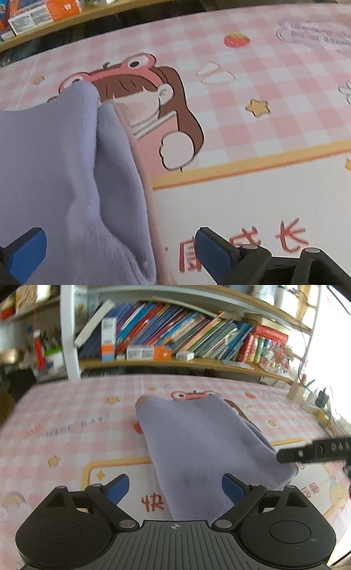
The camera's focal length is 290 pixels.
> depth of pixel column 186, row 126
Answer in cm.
That's 28.4 cm.
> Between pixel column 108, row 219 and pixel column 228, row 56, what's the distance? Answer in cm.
The distance is about 26.1 cm.
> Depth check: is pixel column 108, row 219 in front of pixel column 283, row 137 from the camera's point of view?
yes
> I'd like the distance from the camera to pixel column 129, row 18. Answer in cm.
Pixel column 129, row 18 sits about 64.8 cm away.
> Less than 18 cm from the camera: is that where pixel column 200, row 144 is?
no
